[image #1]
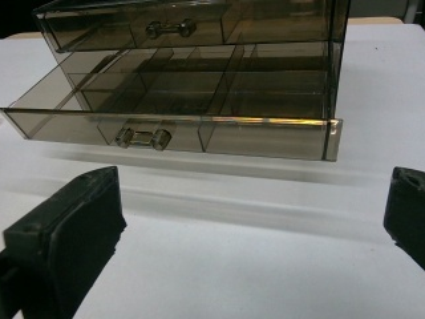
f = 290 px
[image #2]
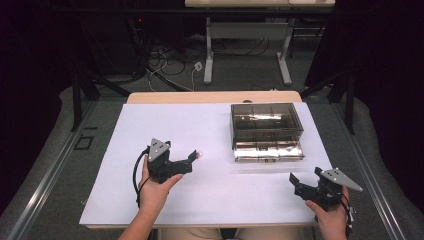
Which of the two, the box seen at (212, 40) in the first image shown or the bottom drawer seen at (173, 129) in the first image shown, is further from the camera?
The box

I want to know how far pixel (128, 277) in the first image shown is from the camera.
16.3 cm

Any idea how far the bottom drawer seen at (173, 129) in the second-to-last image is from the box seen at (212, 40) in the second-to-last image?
7.7 cm

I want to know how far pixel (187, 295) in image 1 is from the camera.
15.0 cm

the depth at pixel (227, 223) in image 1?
17.9 cm

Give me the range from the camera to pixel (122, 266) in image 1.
16.9 cm

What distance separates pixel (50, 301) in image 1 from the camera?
5.9 cm

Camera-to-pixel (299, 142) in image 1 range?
15.4 cm

